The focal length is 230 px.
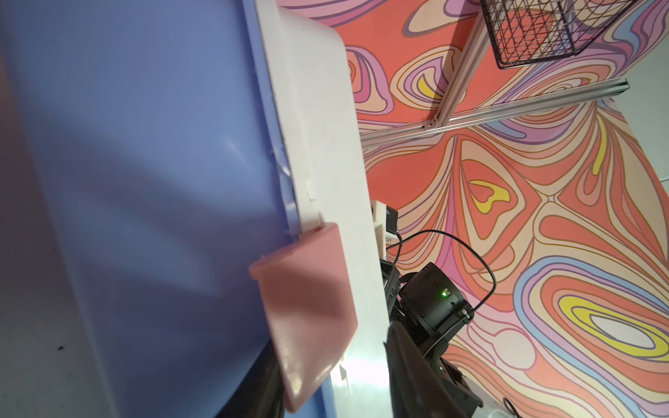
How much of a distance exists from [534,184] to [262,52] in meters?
0.81

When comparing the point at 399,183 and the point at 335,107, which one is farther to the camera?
the point at 399,183

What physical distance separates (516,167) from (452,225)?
24.7 cm

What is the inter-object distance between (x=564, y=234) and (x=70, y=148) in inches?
34.15

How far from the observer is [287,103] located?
94 mm

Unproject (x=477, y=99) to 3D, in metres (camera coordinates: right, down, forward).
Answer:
(0.399, -0.279, 0.660)

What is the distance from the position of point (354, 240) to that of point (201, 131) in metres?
0.09

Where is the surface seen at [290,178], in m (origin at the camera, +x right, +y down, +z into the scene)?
(-0.020, -0.011, 0.100)

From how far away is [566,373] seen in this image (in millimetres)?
540

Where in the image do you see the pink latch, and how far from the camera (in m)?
(307, 307), 0.087 m

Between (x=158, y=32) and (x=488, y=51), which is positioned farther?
(x=488, y=51)

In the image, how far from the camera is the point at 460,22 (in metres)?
0.43

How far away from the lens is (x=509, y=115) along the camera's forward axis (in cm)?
70.5

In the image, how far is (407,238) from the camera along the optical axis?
0.63 m

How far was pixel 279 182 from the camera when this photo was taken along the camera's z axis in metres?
0.10

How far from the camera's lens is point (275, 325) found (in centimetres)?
7.9

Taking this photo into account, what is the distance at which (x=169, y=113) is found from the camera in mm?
77

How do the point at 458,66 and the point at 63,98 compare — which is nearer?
the point at 63,98
